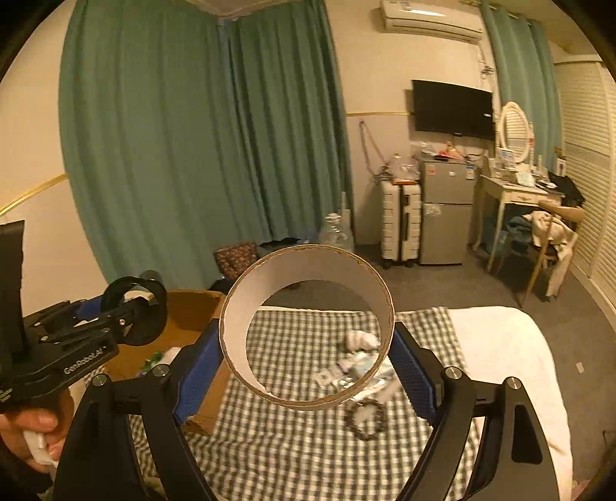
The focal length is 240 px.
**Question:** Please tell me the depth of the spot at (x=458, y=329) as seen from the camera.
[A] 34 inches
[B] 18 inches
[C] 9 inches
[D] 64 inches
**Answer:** B

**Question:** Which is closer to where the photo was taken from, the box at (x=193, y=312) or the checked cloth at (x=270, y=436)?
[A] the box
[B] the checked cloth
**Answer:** B

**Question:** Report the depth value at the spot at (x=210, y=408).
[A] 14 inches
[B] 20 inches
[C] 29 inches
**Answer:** A

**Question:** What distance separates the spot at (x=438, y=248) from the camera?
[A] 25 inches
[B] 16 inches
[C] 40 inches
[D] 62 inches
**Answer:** D

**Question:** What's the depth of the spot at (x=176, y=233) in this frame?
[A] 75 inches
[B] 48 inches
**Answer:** B

